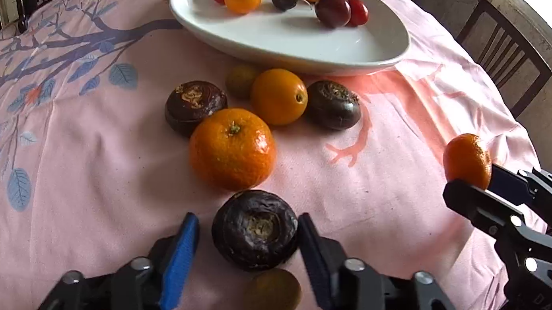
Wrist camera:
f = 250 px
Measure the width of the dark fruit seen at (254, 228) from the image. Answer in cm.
3.8 cm

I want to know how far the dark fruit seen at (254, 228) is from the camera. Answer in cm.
10.4 cm

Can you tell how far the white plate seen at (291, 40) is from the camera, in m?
0.204 m

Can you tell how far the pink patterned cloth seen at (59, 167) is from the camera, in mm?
133 mm

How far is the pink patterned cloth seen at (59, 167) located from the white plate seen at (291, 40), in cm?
21.7 cm

